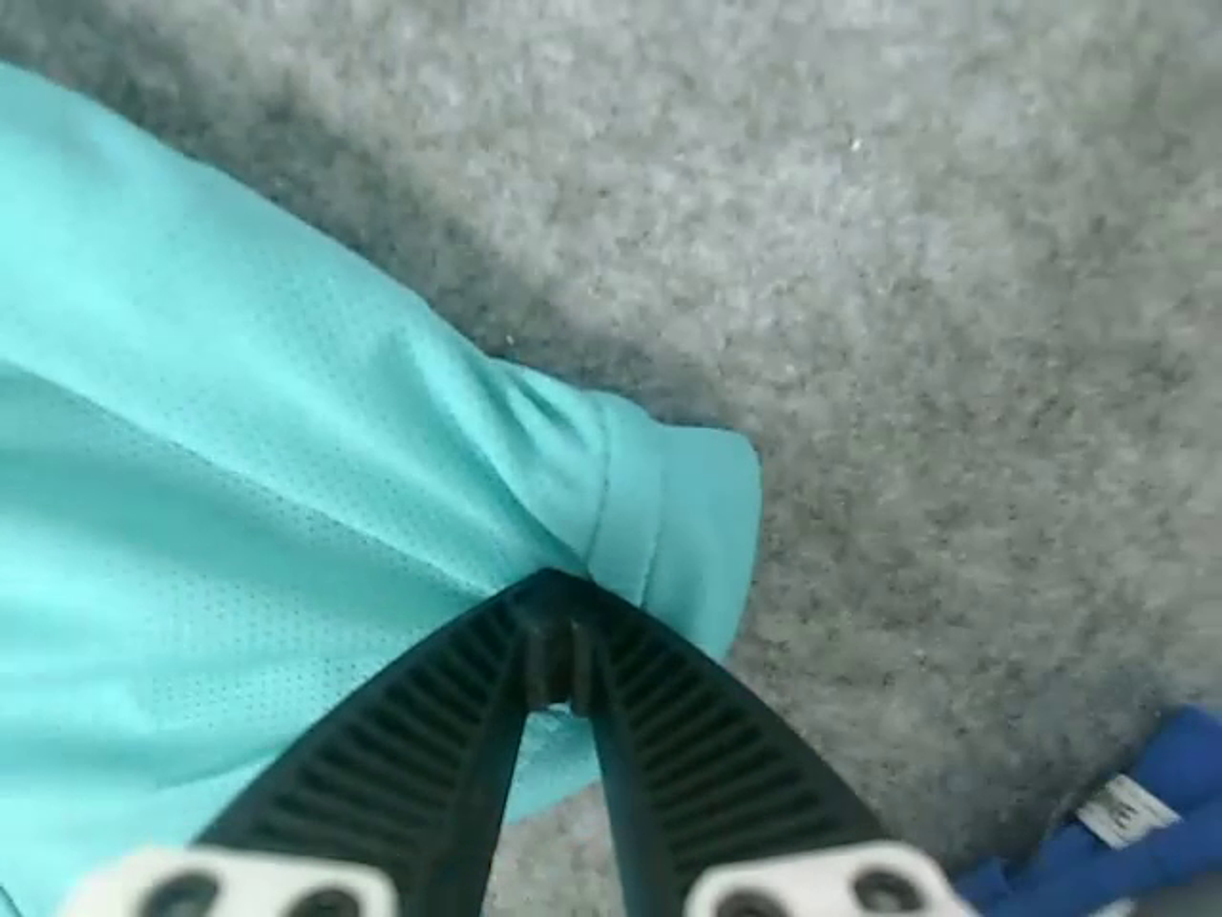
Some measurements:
How far is the label located at [1127, 809] from where the picture was taken (metres)? Answer in JSON.
Answer: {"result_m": 0.134}
Tell me how far into the scene the teal shirt located at [289, 497] sits, measured from the camera. Measure in metres. Answer in JSON.
Answer: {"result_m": 0.115}
Tell me how wide the label located at [1127, 809] is. Measure in metres. Answer in JSON.
Answer: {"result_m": 0.010}
